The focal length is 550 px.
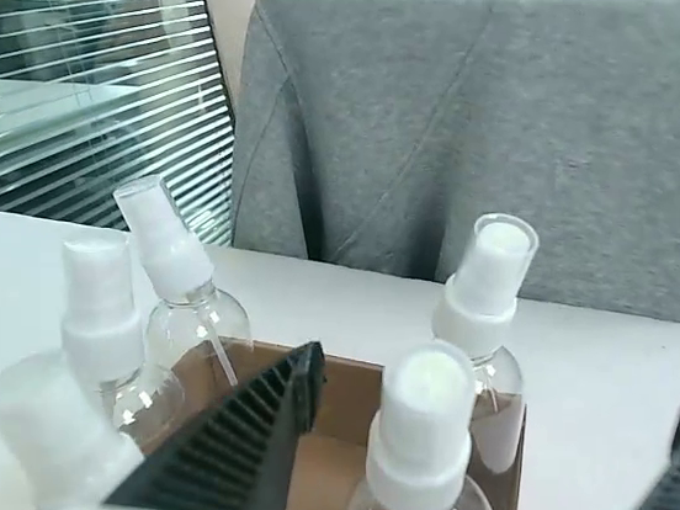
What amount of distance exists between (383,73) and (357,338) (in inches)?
7.44

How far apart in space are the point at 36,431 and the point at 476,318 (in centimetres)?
12.1

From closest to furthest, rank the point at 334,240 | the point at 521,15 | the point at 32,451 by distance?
the point at 32,451 < the point at 521,15 < the point at 334,240

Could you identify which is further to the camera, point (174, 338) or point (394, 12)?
point (394, 12)

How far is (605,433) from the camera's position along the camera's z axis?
29.5 cm

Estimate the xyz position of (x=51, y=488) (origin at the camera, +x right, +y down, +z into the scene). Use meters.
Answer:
(-0.063, 0.051, 0.124)

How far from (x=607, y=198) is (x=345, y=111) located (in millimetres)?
198

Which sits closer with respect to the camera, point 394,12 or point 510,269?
point 510,269

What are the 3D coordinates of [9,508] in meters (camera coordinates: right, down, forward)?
(-0.171, 0.131, 0.292)

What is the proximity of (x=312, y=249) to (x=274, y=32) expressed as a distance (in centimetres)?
18.3

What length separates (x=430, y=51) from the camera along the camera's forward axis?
374 millimetres

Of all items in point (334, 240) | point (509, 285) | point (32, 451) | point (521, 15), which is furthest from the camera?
point (334, 240)

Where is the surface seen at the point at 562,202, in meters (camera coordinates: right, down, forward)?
(0.150, -0.035, 0.371)

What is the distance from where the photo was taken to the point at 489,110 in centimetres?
36.9

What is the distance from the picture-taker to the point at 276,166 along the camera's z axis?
1.533ft

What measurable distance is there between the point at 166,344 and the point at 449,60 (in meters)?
0.262

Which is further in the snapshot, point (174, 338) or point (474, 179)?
point (474, 179)

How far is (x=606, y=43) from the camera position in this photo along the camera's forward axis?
317 mm

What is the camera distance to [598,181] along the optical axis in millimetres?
353

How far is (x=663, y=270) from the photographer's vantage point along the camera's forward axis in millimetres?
358

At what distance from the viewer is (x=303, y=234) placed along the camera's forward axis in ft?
1.604

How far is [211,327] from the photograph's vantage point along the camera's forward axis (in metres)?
0.226

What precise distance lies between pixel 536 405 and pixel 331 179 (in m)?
0.244
